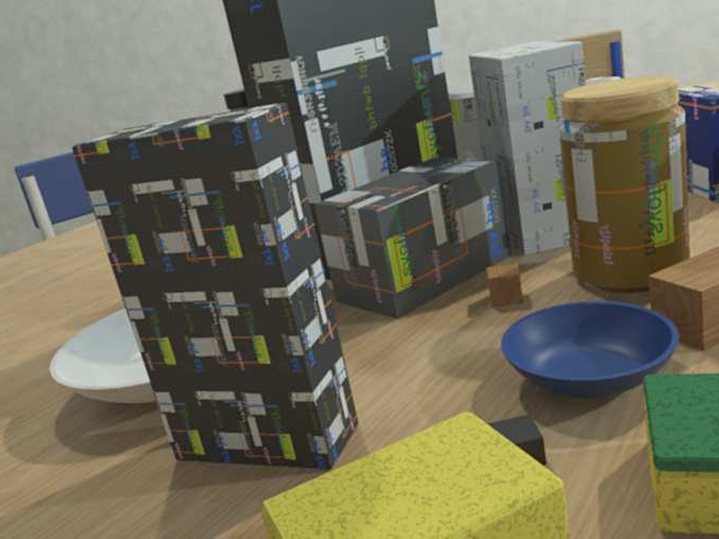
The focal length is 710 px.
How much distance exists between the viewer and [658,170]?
0.414 m

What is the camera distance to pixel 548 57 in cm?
49.8

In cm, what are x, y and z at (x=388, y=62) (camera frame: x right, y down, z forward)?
(2.3, -16.3, 55.5)

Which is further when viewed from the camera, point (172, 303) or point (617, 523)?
point (172, 303)

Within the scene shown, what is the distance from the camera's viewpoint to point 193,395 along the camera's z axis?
1.129 ft

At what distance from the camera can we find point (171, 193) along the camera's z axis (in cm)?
30.3

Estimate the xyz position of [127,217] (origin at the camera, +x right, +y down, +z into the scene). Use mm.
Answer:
(-104, -23, 316)

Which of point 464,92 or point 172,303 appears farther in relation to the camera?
point 464,92

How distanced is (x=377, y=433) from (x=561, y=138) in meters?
0.223

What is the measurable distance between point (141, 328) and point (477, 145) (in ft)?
1.393

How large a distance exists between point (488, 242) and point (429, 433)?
10.53 inches

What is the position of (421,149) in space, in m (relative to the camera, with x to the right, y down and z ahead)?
(0.052, -0.101, 0.592)

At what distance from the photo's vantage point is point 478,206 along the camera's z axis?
51.7 centimetres

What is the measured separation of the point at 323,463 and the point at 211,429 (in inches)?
2.36

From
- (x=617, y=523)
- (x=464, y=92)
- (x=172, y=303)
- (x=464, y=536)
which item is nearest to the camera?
(x=464, y=536)

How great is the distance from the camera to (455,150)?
623 millimetres

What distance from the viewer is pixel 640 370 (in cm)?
31.8

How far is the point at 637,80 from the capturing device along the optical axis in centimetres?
43.9

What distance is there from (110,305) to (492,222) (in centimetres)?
34.3

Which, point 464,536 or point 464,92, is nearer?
point 464,536

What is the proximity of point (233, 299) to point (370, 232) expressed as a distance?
170 millimetres

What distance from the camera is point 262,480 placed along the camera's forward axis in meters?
0.336

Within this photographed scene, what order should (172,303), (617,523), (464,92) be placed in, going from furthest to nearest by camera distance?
(464,92)
(172,303)
(617,523)
